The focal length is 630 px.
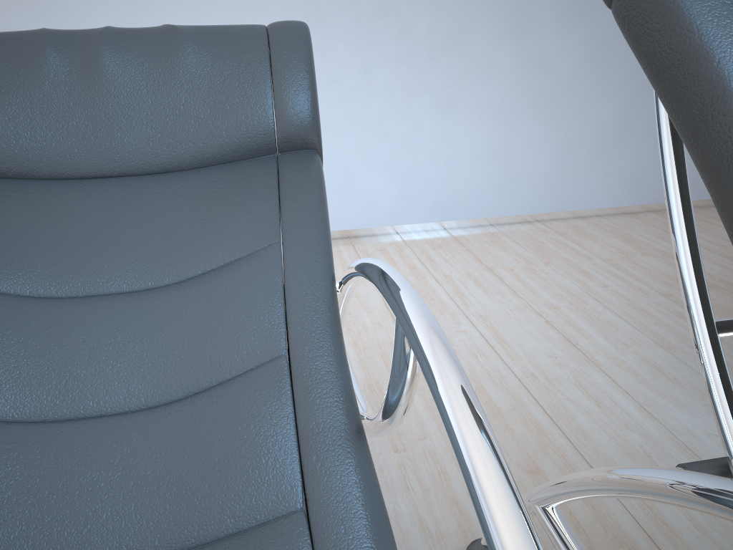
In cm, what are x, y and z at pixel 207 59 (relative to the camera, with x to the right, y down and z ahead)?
(-28, -38, 113)

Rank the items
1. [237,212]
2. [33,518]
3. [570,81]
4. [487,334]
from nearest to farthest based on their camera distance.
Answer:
[33,518]
[237,212]
[487,334]
[570,81]

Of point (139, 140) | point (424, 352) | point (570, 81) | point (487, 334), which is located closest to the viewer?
point (424, 352)

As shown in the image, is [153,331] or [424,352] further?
[153,331]

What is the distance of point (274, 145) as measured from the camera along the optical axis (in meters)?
1.13

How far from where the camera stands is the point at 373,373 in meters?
1.86

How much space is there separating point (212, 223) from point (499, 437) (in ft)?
2.97

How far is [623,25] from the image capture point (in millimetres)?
637

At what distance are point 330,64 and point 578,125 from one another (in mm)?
1282

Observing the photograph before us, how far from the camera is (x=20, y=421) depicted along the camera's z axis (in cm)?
81

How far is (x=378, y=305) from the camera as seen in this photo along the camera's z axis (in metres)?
2.34

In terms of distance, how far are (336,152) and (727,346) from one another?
183 cm

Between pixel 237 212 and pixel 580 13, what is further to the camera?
pixel 580 13

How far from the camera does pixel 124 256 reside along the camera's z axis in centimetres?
98

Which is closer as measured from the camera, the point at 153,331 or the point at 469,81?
the point at 153,331

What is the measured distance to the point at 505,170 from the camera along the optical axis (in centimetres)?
320

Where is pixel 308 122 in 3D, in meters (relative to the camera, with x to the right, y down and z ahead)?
(-0.10, -0.27, 1.12)

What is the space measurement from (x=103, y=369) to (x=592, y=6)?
293 centimetres

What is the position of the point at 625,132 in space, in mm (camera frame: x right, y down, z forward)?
(1328, -731, 3248)

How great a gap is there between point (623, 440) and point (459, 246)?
5.12 ft

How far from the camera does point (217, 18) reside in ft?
8.98

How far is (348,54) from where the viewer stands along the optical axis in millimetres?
2881

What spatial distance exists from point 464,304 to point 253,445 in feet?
5.32
